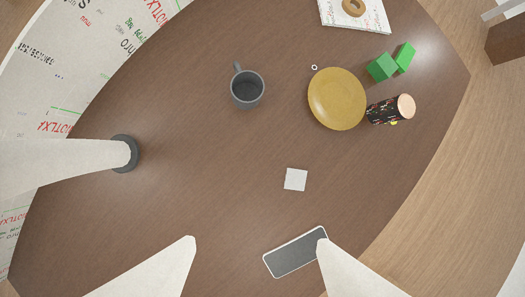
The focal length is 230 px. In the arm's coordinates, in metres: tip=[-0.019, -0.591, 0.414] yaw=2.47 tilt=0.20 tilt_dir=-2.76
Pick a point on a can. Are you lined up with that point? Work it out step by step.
Can: pixel (391, 109)
Spot straight below the gripper: (243, 175)
Gap right in the picture ≈ 0.297 m
Gap up in the picture ≈ 0.143 m
Picture right, in the arm's axes = (cos(yaw), sin(yaw)) = (cos(2.47), sin(2.47)) = (-0.783, 0.622)
Picture up, in the arm's axes = (-sin(yaw), cos(yaw)) = (-0.622, -0.783)
Move = gap right · picture right + gap up · picture up = 0.297 · (-0.783, 0.622) + 0.143 · (-0.622, -0.783) = (-0.321, 0.073) m
New position = tip + move = (-0.019, -0.591) + (-0.321, 0.073) = (-0.340, -0.518) m
Distance to move = √((-0.321)² + 0.073²) = 0.329 m
Lined up (within 0.02 m)? 0.329 ≥ 0.02, so no
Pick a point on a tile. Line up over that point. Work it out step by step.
Tile: pixel (295, 179)
Spot straight below the gripper: (243, 175)
Gap right in the picture ≈ 0.114 m
Gap up in the picture ≈ -0.008 m
Picture right, in the arm's axes = (cos(yaw), sin(yaw)) = (cos(2.47), sin(2.47)) = (-0.783, 0.622)
Picture up, in the arm's axes = (-sin(yaw), cos(yaw)) = (-0.622, -0.783)
Move = gap right · picture right + gap up · picture up = 0.114 · (-0.783, 0.622) + (-0.008) · (-0.622, -0.783) = (-0.084, 0.077) m
New position = tip + move = (-0.019, -0.591) + (-0.084, 0.077) = (-0.103, -0.514) m
Distance to move = √((-0.084)² + 0.077²) = 0.114 m
Lined up before moving (within 0.02 m)? 0.114 ≥ 0.02, so no
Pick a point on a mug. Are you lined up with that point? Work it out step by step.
Mug: pixel (246, 88)
Spot straight below the gripper: (243, 175)
Gap right in the picture ≈ 0.002 m
Gap up in the picture ≈ 0.192 m
Picture right, in the arm's axes = (cos(yaw), sin(yaw)) = (cos(2.47), sin(2.47)) = (-0.783, 0.622)
Picture up, in the arm's axes = (-sin(yaw), cos(yaw)) = (-0.622, -0.783)
Move = gap right · picture right + gap up · picture up = 0.002 · (-0.783, 0.622) + 0.192 · (-0.622, -0.783) = (-0.121, -0.149) m
New position = tip + move = (-0.019, -0.591) + (-0.121, -0.149) = (-0.140, -0.740) m
Distance to move = √((-0.121)² + (-0.149)²) = 0.192 m
Lined up (within 0.02 m)? 0.192 ≥ 0.02, so no
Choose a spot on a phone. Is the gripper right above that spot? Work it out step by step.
Phone: pixel (294, 253)
Spot straight below the gripper: (243, 175)
Gap right in the picture ≈ 0.118 m
Gap up in the picture ≈ -0.185 m
Picture right, in the arm's axes = (cos(yaw), sin(yaw)) = (cos(2.47), sin(2.47)) = (-0.783, 0.622)
Picture up, in the arm's axes = (-sin(yaw), cos(yaw)) = (-0.622, -0.783)
Move = gap right · picture right + gap up · picture up = 0.118 · (-0.783, 0.622) + (-0.185) · (-0.622, -0.783) = (0.023, 0.218) m
New position = tip + move = (-0.019, -0.591) + (0.023, 0.218) = (0.004, -0.373) m
Distance to move = √(0.023² + 0.218²) = 0.219 m
Lined up (within 0.02 m)? 0.219 ≥ 0.02, so no
